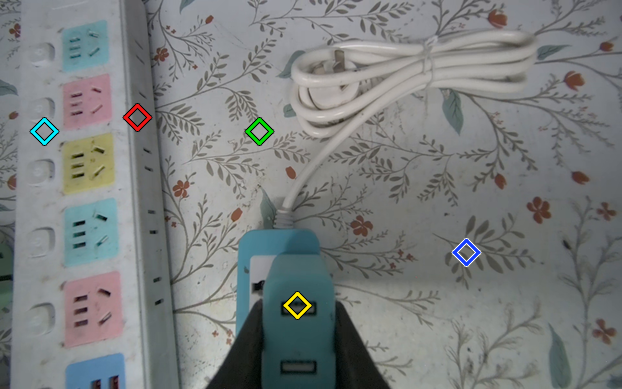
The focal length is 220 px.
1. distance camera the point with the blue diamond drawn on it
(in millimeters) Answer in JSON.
{"value_mm": 153}
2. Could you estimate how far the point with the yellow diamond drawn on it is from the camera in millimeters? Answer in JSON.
{"value_mm": 78}
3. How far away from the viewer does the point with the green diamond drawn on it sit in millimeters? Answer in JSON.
{"value_mm": 174}
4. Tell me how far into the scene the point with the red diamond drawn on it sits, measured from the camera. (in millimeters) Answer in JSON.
{"value_mm": 153}
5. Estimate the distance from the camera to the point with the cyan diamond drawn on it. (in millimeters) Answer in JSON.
{"value_mm": 147}
